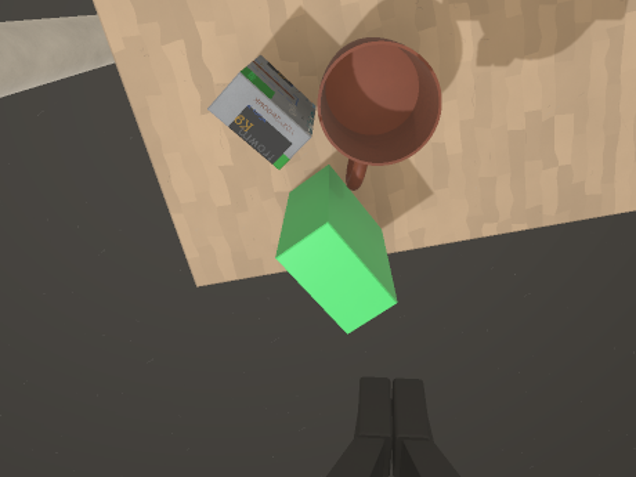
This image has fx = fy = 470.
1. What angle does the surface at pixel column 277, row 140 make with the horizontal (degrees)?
0
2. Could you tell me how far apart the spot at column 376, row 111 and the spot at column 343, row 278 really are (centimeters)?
13.5
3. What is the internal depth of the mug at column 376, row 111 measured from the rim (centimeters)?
6.1
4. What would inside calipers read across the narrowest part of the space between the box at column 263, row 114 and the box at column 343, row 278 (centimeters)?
3.9
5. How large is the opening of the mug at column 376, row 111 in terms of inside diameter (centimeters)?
7.6
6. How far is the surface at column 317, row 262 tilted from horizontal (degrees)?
0
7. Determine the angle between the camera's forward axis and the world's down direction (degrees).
28
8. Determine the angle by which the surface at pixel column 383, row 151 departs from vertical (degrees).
2
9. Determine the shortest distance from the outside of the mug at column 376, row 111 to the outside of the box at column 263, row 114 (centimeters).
0.6
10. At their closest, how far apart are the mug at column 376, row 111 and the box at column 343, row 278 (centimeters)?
0.9
